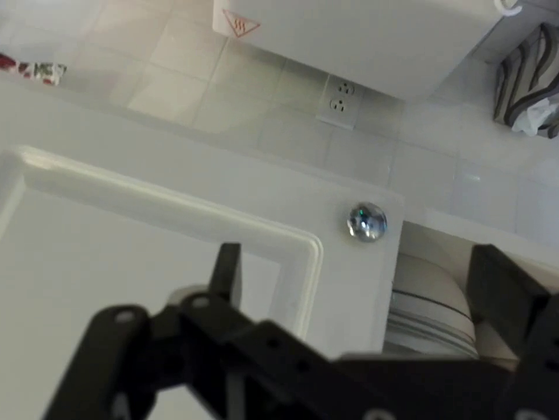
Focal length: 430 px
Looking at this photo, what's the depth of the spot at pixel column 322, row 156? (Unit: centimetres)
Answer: From the viewpoint of this photo, the spot at pixel column 322, row 156 is 71.4 cm away.
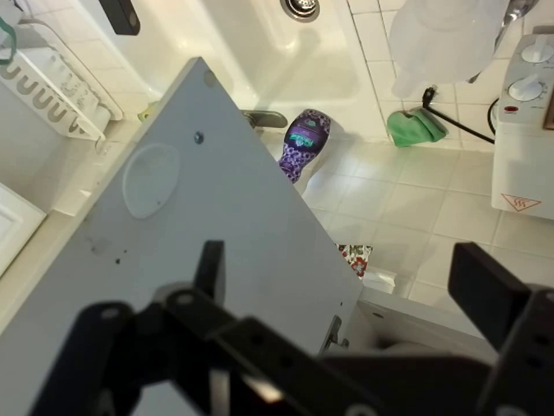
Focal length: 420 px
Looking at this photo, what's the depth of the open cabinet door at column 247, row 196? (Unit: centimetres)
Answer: From the viewpoint of this photo, the open cabinet door at column 247, row 196 is 35.7 cm away.
